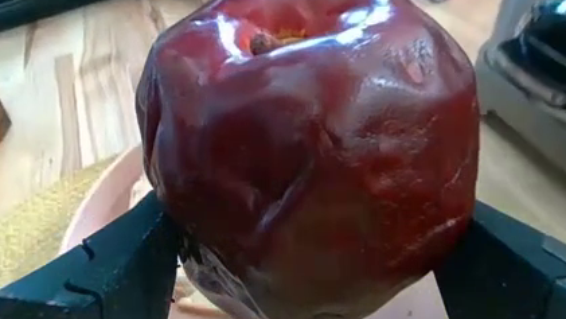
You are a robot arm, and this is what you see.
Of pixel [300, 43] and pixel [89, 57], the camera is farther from pixel [89, 57].
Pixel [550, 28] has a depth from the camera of 19 cm.
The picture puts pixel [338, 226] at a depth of 7 cm.
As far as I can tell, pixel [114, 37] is 39 cm from the camera.
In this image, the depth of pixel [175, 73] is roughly 7 cm.
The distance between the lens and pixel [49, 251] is 24 cm.
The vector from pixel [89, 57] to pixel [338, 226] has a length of 36 cm.
